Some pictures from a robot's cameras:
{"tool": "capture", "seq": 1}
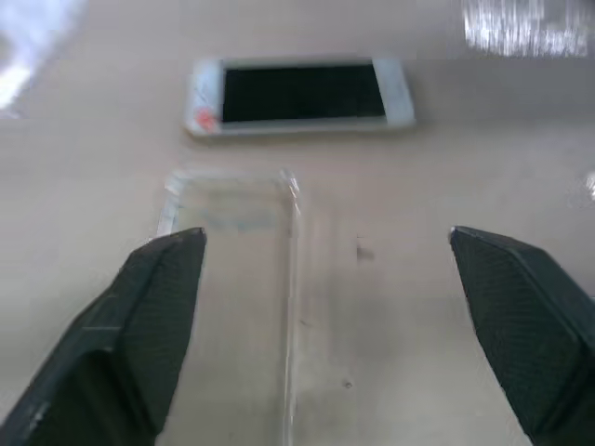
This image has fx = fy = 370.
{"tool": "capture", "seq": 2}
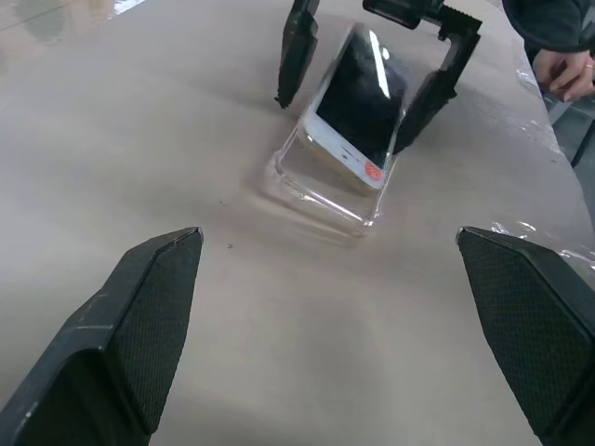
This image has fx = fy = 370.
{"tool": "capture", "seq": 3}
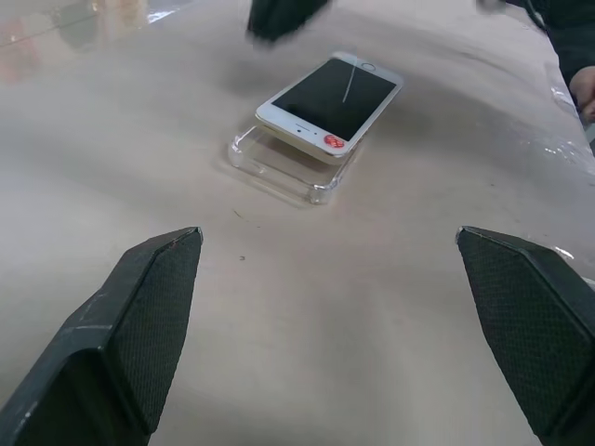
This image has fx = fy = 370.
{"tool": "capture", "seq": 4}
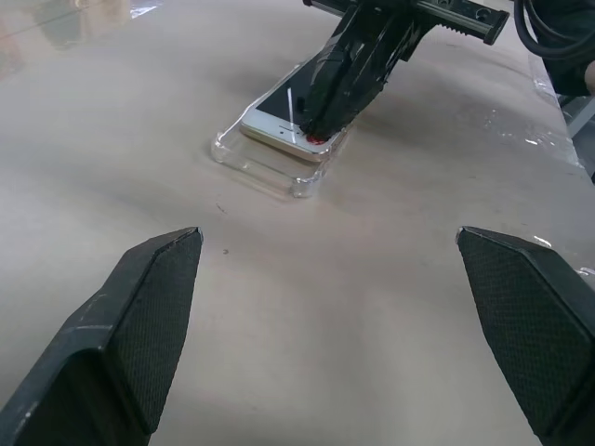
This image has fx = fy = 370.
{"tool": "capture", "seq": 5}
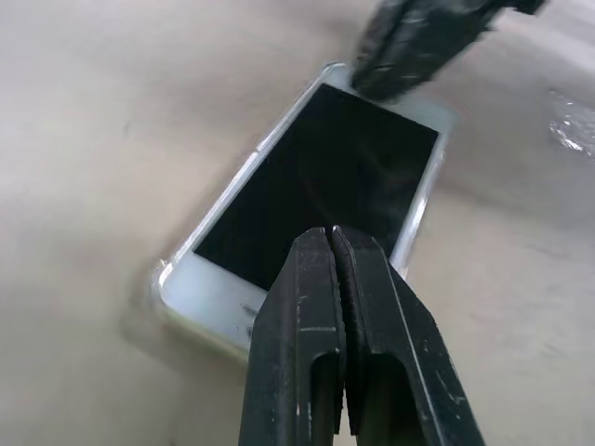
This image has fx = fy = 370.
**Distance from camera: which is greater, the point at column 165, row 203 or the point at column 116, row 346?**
point at column 165, row 203

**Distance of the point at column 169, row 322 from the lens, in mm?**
97

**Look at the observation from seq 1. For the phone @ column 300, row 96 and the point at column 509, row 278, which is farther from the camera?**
phone @ column 300, row 96

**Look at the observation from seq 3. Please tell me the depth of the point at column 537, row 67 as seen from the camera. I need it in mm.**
370

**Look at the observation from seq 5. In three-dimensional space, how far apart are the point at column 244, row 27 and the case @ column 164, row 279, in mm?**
127

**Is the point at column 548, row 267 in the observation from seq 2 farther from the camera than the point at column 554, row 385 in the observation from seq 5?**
No

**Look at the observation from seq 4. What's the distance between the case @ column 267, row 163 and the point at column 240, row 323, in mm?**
92

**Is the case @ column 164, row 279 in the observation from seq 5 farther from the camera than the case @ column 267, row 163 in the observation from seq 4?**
No

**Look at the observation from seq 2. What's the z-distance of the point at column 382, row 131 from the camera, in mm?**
214

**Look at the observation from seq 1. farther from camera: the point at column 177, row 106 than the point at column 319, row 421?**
Yes

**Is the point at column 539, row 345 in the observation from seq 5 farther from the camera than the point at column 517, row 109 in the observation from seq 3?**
No

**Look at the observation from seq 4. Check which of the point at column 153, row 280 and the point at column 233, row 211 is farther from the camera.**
point at column 233, row 211

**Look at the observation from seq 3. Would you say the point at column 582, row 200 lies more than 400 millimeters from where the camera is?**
No

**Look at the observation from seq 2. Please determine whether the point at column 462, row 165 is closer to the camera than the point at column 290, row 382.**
No

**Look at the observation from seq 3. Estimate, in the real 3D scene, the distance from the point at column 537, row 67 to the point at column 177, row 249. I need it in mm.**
430

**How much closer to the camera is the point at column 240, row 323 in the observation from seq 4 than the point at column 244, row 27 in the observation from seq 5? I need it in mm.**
39

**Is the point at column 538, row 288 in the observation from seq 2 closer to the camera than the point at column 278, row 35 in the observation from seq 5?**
Yes

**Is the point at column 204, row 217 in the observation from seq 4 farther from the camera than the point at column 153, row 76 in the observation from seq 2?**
No

